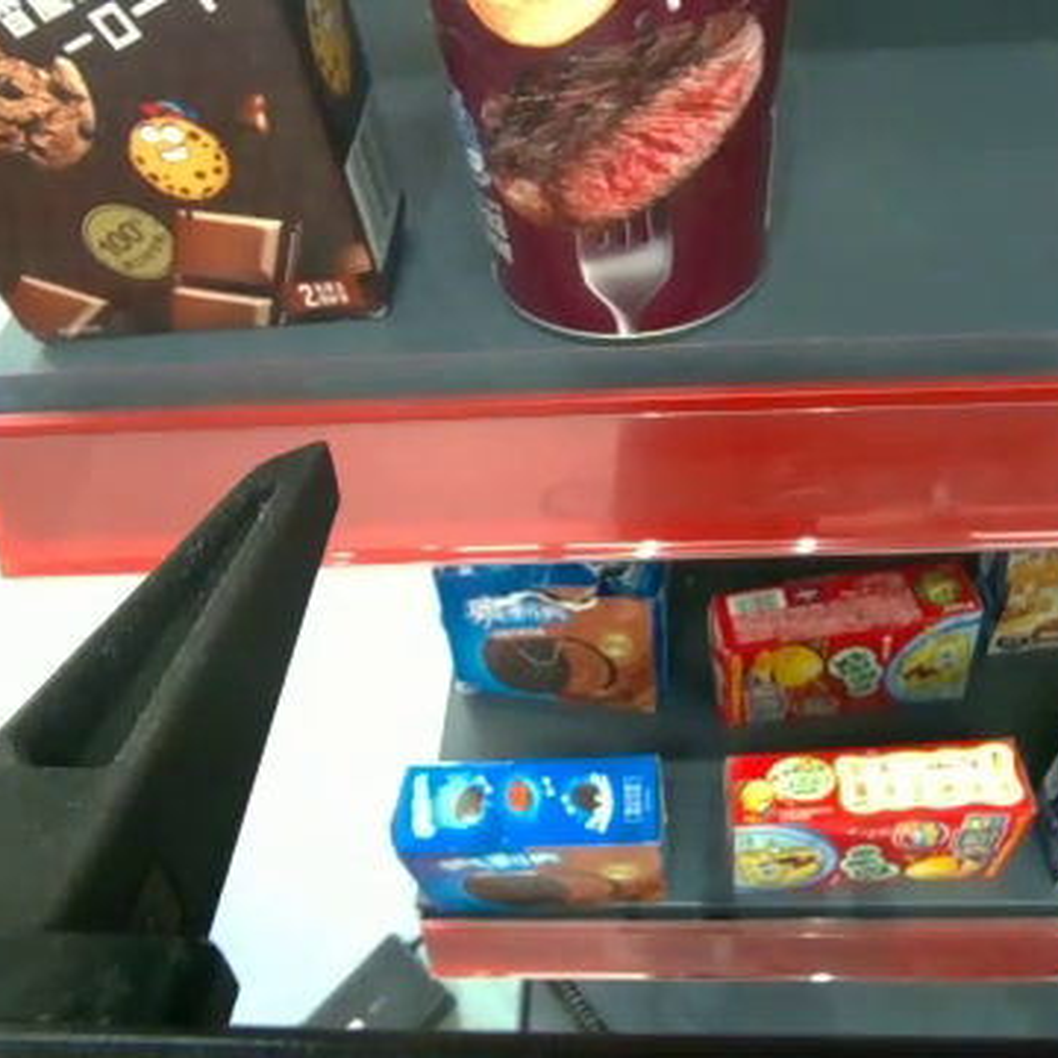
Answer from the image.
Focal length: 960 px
How far is the orange box seen at (856, 818) from the brown cookie box seen at (133, 136)? Tell me briefly.
=> Around 42.0 cm, point to point.
Can you tell me whether the maroon can or the orange box seen at (856, 818) is closer to the camera? Tell me briefly.
=> The maroon can, by the look of it.
Looking at this picture, how long is the orange box seen at (856, 818)? Tell me briefly.
=> I'd guess 14.8 cm.
Checking: how far is the brown cookie box seen at (133, 136) from my camera right now? Tell me briefly.
=> Around 18.7 cm.
